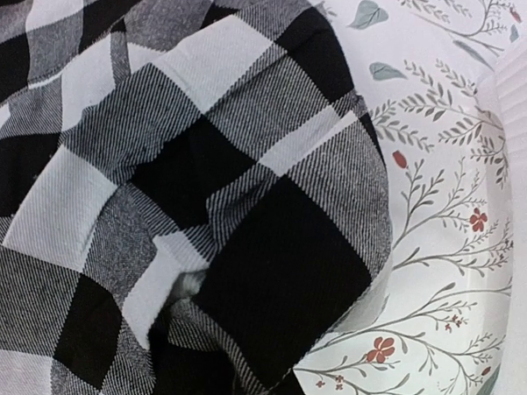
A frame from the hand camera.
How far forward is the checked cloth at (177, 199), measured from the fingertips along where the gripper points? 1.5 inches
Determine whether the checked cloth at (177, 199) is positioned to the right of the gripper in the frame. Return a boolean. false
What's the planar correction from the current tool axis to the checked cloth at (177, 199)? left 1.1 inches / up 1.5 inches
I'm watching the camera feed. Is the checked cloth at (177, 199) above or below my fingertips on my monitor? above
